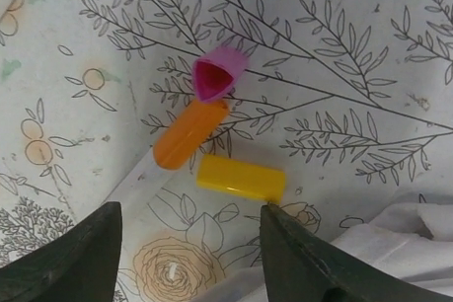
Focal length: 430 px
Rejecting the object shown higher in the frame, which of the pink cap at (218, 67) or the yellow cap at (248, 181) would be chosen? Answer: The yellow cap.
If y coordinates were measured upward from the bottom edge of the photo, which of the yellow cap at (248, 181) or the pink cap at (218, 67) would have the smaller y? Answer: The yellow cap.
